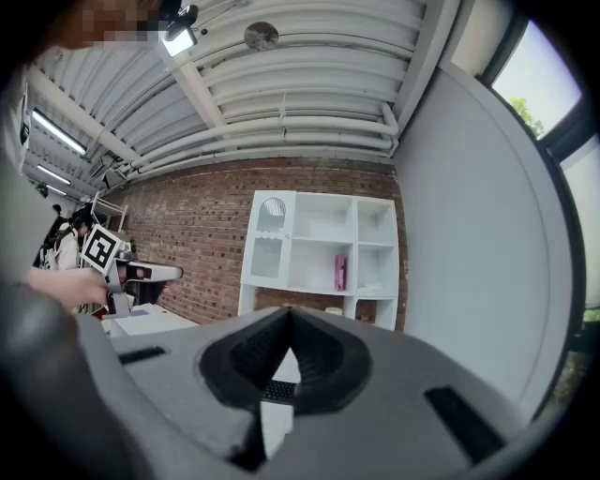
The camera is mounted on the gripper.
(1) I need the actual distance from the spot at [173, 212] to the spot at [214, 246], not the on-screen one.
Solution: ~2.7 feet.
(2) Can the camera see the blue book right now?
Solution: Nope.
